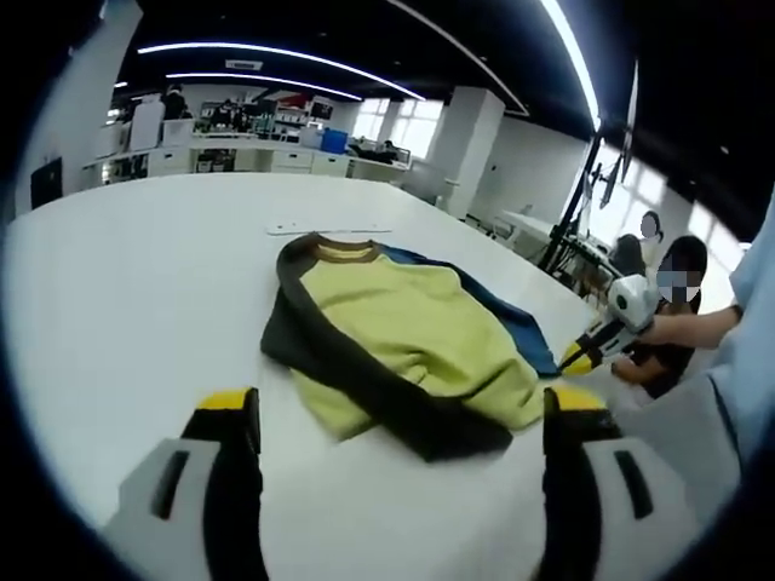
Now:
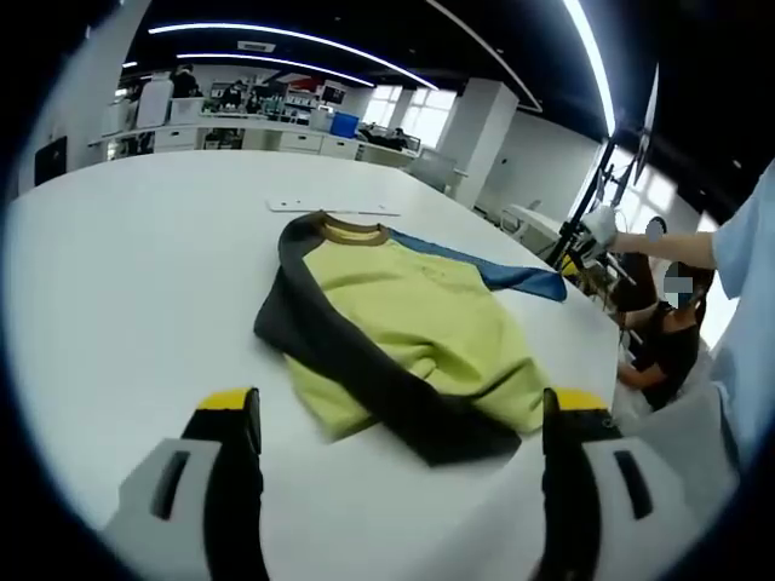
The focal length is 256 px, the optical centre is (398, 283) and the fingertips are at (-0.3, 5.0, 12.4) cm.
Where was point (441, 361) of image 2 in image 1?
[432, 366]
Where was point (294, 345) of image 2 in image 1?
[298, 359]
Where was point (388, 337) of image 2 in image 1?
[382, 347]
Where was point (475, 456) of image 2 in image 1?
[468, 452]
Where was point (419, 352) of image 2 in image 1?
[411, 360]
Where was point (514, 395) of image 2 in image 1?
[502, 393]
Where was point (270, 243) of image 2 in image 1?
[269, 265]
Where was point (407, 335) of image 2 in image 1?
[400, 345]
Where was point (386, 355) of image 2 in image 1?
[382, 364]
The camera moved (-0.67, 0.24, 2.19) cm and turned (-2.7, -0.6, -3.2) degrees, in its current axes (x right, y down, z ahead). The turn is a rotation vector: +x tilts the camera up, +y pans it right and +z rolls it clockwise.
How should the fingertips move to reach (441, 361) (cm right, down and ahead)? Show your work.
Same point in image 1: (432, 366)
Lens distortion: small
Without the rotation = (432, 366) rotated by (2.7, 0.6, 3.2) degrees = (430, 355)
Shift in x = 430 - 441 = -11 px
Pixels from centre = 430 - 398 = 32 px
Depth = (focal length * move right - pixels from centre * move ahead) / shift = (256 * (-0.67) - 32 * 2.19) / (-11) = (-171.52 - 70.08) / (-11) = -241.6 / (-11) = 22.0 cm
Right of the camera ≈ 3.9 cm
Down from the camera ≈ 7.0 cm
Offset = (right, down, depth) - fingertips = (3.9, 7.0, 22.0) - (-0.3, 5.0, 12.4) = (4.2, 2.0, 9.6) cm
Between the fingers? no
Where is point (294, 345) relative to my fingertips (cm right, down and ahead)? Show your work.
Same point in image 1: (298, 359)
Lens distortion: small
Without the rotation = (298, 359) rotated by (2.7, 0.6, 3.2) degrees = (299, 340)
Shift in x = 299 - 294 = 5 px, too small to triangulate
Depth ≈ 17.8 cm
Right of the camera ≈ -7.8 cm
Down from the camera ≈ 4.7 cm
Offset = (right, down, depth) - fingertips = (-7.8, 4.7, 17.8) - (-0.3, 5.0, 12.4) = (-7.5, -0.3, 5.4) cm
Between the fingers? no
